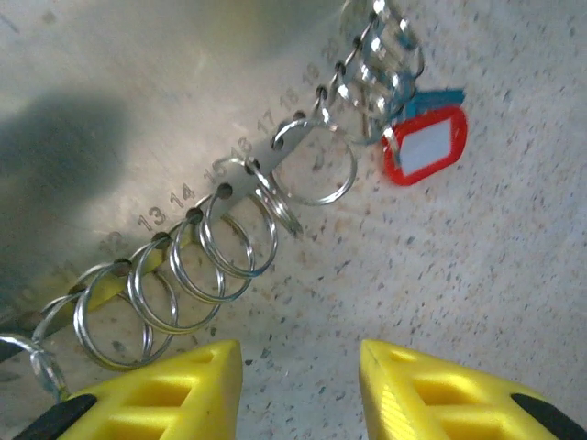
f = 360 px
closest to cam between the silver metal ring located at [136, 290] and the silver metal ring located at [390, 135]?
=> the silver metal ring located at [136, 290]
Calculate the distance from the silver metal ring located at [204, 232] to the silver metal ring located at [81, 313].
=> 31 mm
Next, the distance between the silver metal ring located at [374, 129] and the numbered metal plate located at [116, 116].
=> 75 mm
